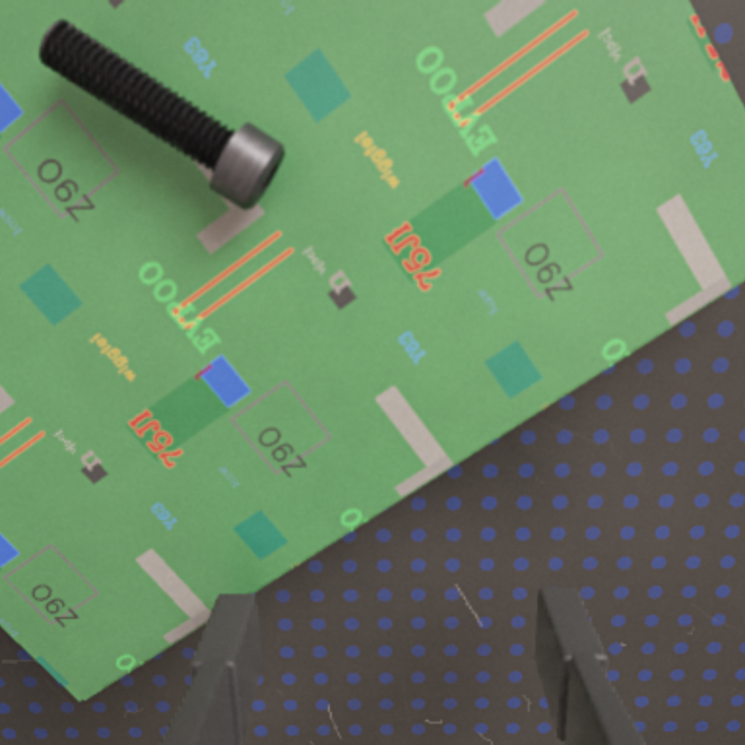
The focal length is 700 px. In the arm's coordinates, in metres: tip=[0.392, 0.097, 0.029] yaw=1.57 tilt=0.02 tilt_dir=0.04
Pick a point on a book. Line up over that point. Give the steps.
Book: pixel (291, 334)
Where the gripper would land: (396, 558)
Offset right in the picture ≈ -0.018 m
Offset up in the picture ≈ 0.060 m
Picture right, in the arm's axes = (cos(yaw), sin(yaw)) = (cos(1.57), sin(1.57)) = (0.001, 1.000)
Picture up, in the arm's axes = (-sin(yaw), cos(yaw)) = (-1.000, 0.001)
Move = offset right × picture right + offset up × picture up = -0.018 × (0.001, 1.000) + 0.060 × (-1.000, 0.001) = (-0.060, -0.018) m
New position = tip + move = (0.392, 0.097) + (-0.060, -0.018) = (0.332, 0.079) m
Length of the move = √((-0.060)² + (-0.018)²) = 0.063 m
Lined up already (within 0.02 m)? 0.063 ≥ 0.02, so no
